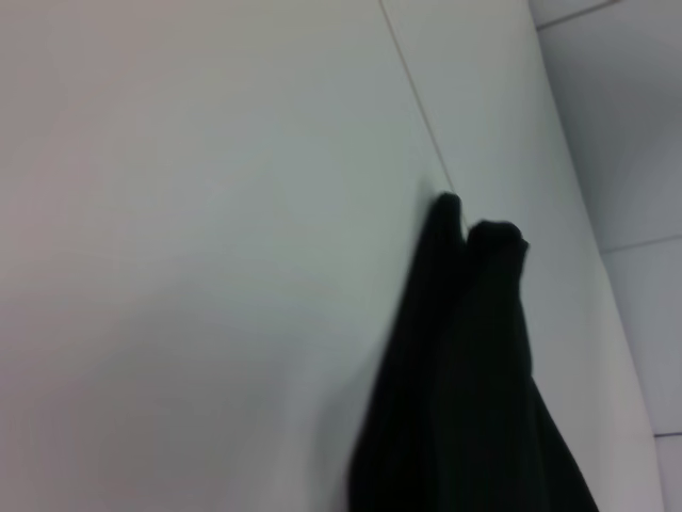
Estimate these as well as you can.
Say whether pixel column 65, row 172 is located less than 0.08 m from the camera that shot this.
no
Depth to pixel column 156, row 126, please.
Depth: 0.155 m.
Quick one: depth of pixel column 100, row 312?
Looks like 0.129 m.
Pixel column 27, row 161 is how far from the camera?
It's roughly 0.121 m from the lens.
